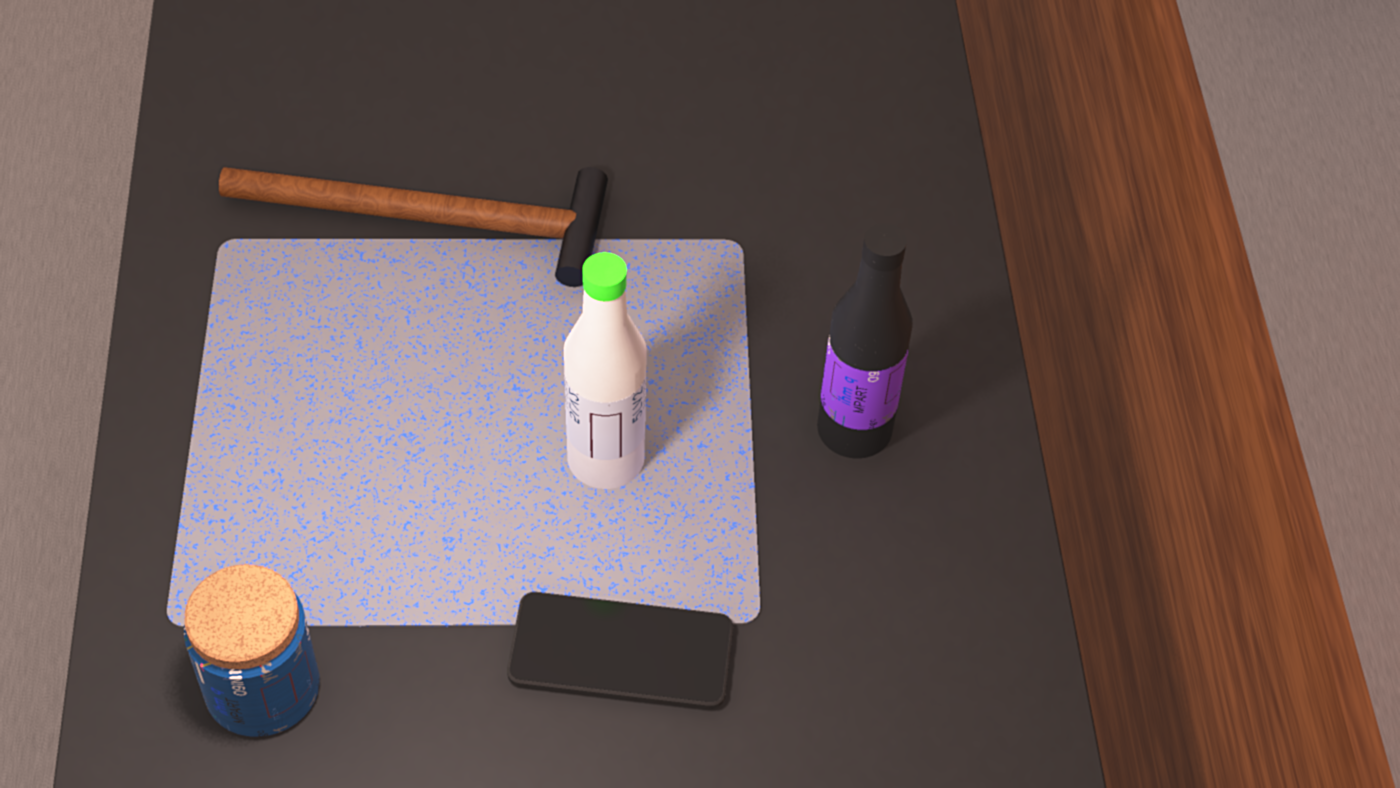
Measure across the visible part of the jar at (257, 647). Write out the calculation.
True span ≈ 7.9 cm
Edges: (193, 664), (309, 635)
Apparent span = √((309 - 193)² + (664 - 635)²) = 120 px
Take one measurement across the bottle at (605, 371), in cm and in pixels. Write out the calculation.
True span ≈ 5.8 cm
Edges: (565, 371), (645, 371)
Apparent span = 645 - 565 = 80 px
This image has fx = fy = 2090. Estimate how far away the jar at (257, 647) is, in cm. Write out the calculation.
Distance = focal length · true span / apparent span = 2090 · 7.9 / 120 = 137.6 cm
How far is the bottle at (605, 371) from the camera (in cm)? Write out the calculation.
Distance = focal length · true span / apparent span = 2090 · 5.8 / 80 = 151.5 cm
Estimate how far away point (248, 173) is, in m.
1.753
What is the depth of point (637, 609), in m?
1.540
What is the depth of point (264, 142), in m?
1.811
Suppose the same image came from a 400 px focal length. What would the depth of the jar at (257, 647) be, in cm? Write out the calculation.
Distance = focal length · true span / apparent span = 400 · 7.9 / 120 = 26.3 cm
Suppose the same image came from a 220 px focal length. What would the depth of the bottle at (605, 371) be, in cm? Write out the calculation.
Distance = focal length · true span / apparent span = 220 · 5.8 / 80 = 15.9 cm
